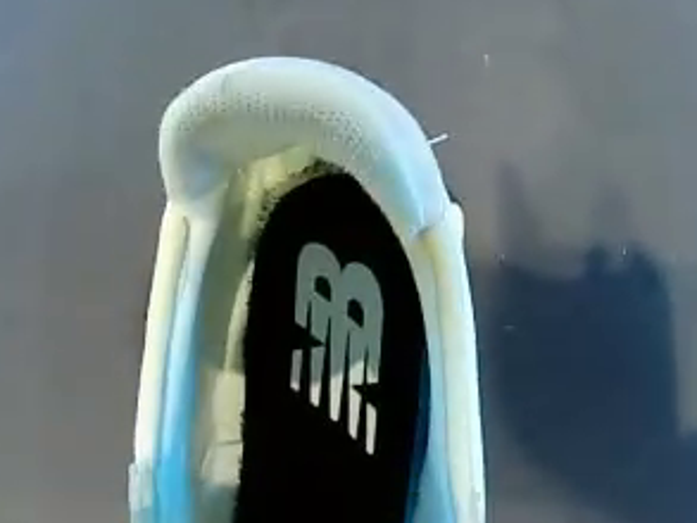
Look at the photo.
Give me the range from the camera to pixel (36, 495). In m, please. Format: JSON
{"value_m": 0.183}
Judge whether pixel (584, 353) lies more than 0.32 metres away from the camera. Format: JSON
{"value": false}
the depth at pixel (24, 89) (m)? Format: JSON
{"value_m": 0.199}
